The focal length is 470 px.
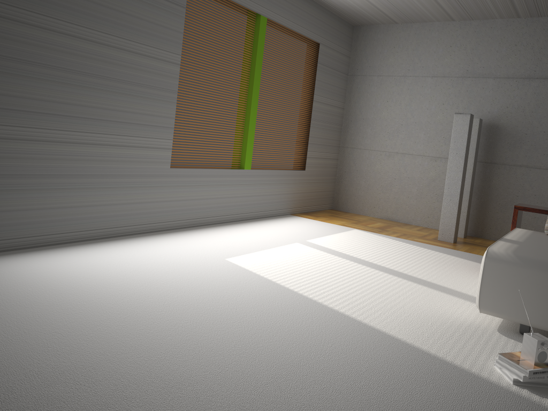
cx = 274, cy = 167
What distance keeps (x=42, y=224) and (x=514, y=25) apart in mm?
6434

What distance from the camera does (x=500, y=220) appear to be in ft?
22.0

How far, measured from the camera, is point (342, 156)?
808 cm

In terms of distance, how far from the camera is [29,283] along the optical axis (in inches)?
118

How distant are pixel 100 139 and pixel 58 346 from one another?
2.30 meters

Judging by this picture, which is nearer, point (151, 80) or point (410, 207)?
point (151, 80)

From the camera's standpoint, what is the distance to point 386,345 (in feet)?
8.72

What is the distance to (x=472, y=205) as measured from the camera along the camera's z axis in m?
6.91

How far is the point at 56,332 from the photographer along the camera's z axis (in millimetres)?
2371

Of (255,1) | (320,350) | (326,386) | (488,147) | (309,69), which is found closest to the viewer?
(326,386)

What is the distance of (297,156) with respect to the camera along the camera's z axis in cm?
745

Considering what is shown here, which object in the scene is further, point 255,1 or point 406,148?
point 406,148

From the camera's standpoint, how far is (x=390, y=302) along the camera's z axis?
11.3 feet

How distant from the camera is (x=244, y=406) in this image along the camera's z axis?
1897 millimetres

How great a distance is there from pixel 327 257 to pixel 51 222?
2.49m

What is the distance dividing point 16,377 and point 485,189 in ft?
21.0

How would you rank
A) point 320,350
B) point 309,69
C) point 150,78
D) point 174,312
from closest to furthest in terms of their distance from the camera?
point 320,350 < point 174,312 < point 150,78 < point 309,69

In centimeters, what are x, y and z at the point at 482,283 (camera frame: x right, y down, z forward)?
(138, 77, 312)

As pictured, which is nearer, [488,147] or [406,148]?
[488,147]

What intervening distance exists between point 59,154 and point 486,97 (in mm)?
5729

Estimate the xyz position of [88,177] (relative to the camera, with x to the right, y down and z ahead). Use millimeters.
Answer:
(-1622, 85, 4138)

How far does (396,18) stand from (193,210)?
4.41 metres

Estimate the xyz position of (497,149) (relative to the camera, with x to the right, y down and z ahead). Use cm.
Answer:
(319, -26, 673)
